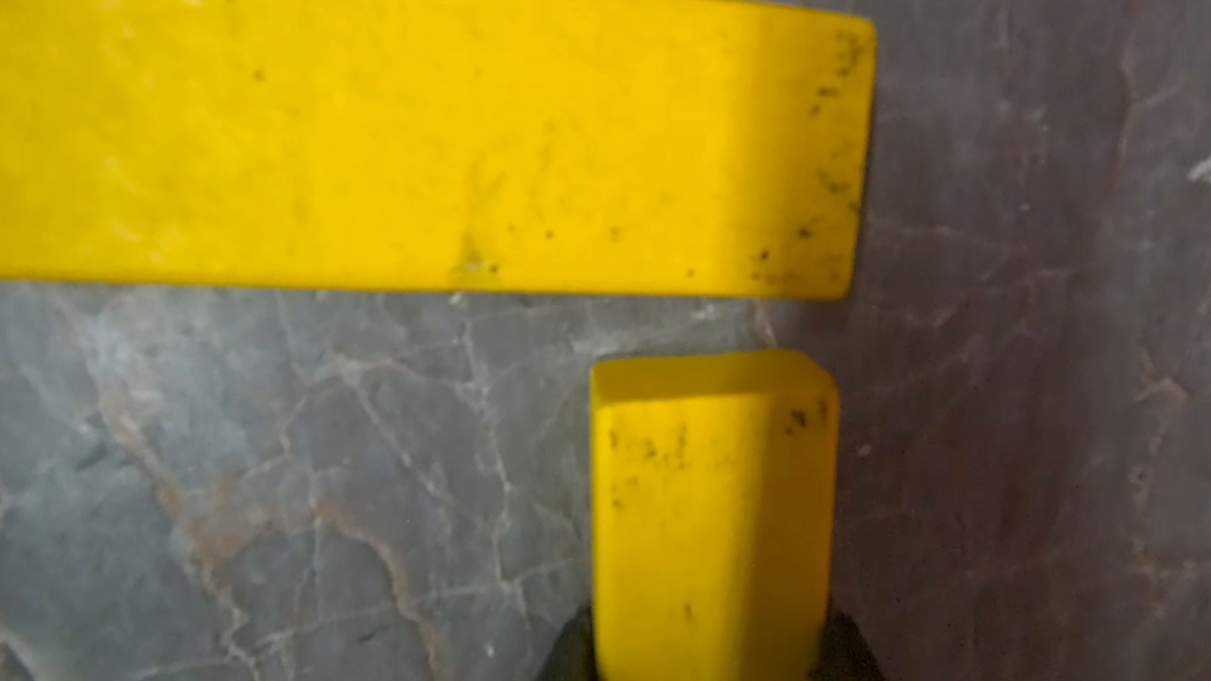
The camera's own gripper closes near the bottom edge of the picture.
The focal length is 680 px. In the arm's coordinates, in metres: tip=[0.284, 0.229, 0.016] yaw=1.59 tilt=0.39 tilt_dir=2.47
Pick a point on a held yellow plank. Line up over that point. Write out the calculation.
Held yellow plank: pixel (714, 480)
Spot straight below the gripper: (701, 663)
Offset right in the image ≈ 0.000 m
Offset up in the image ≈ 0.029 m
Image right, in the arm's axes = (cos(yaw), sin(yaw)) = (cos(1.59), sin(1.59)) = (-0.019, 1.000)
Image up, in the arm's axes = (-sin(yaw), cos(yaw)) = (-1.000, -0.019)
Move = offset right · image right + offset up · image up = 0.000 · (-0.019, 1.000) + 0.029 · (-1.000, -0.019) = (-0.029, -0.001) m
Target = tip + move = (0.284, 0.229) + (-0.029, -0.001) = (0.255, 0.228) m
Length of the move = √((-0.029)² + (-0.001)²) = 0.029 m
Lined up before the move (within 0.02 m)? 0.029 ≥ 0.02, so no
